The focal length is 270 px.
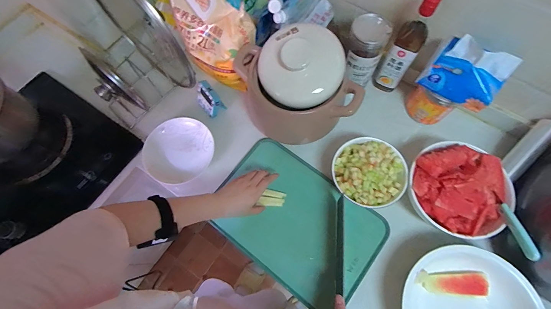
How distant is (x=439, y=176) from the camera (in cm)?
53.5

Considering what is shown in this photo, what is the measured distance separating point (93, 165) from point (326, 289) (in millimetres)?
678

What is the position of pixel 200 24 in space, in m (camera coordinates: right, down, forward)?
(-0.166, -0.290, 0.607)

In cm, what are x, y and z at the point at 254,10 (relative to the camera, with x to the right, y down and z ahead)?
(-5.5, -37.7, 71.4)

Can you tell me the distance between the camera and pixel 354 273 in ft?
1.854

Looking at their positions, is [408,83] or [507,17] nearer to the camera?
[507,17]

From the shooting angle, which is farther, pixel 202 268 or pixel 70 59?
pixel 202 268

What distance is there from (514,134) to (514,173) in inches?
4.23

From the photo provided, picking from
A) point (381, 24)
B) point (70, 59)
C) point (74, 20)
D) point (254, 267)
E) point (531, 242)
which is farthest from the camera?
point (254, 267)

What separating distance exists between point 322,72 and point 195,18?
1.008ft

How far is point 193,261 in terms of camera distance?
126.9 cm

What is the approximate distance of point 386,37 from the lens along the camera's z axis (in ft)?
1.877

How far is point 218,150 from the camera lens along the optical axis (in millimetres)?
699

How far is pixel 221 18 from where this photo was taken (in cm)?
57.7

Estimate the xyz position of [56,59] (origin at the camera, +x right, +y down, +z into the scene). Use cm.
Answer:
(-63.0, -27.3, 78.5)

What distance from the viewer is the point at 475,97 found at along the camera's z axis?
524 mm

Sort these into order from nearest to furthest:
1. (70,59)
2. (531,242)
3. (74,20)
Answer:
(531,242) < (74,20) < (70,59)

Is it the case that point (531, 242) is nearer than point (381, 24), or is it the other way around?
point (531, 242)

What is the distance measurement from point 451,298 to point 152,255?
1075 mm

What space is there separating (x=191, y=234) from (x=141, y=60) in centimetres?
80.5

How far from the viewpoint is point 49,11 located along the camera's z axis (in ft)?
3.027

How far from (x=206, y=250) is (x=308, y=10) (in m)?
1.099

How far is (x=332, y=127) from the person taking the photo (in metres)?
0.661
